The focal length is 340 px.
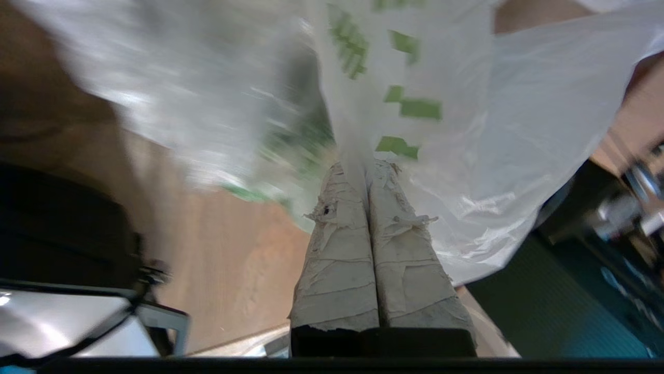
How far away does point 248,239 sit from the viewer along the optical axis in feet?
2.642

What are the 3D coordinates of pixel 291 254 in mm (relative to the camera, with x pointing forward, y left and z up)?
(949, 115, -182)

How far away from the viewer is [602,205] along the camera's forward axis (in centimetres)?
96.0

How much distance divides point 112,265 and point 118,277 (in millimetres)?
20

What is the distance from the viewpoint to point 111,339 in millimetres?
379

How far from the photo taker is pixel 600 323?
3.496ft

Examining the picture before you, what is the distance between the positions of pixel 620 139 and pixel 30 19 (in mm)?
1206

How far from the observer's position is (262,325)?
3.917 ft

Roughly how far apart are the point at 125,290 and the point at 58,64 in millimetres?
261

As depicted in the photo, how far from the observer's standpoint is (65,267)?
332 mm

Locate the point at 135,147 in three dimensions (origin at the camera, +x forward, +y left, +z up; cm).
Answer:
(48.9, 28.9, 6.2)

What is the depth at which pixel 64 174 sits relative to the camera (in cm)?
46.3

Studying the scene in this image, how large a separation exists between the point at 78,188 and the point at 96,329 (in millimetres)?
223

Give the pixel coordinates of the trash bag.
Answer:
[509,155]

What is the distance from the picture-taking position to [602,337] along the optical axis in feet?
3.479
